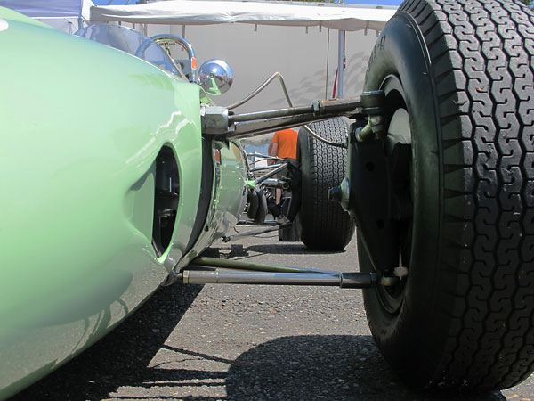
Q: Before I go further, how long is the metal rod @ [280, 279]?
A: 0.3 metres
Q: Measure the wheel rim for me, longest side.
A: 0.4 metres
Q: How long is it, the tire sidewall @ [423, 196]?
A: 0.5 metres
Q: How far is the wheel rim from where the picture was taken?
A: 1.4 metres
